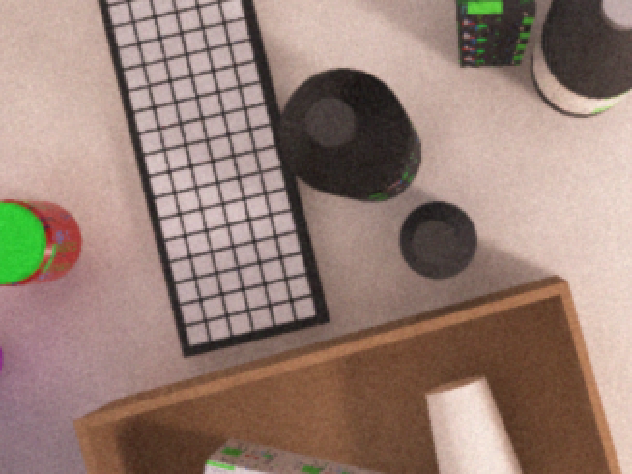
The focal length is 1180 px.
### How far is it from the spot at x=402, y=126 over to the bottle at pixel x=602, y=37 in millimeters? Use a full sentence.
The direct distance between the spot at x=402, y=126 and the bottle at pixel x=602, y=37 works out to 148 mm.

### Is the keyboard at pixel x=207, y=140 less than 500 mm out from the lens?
Nope

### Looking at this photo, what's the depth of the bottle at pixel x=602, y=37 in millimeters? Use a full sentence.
Seen from the camera, the bottle at pixel x=602, y=37 lies at a depth of 749 mm.

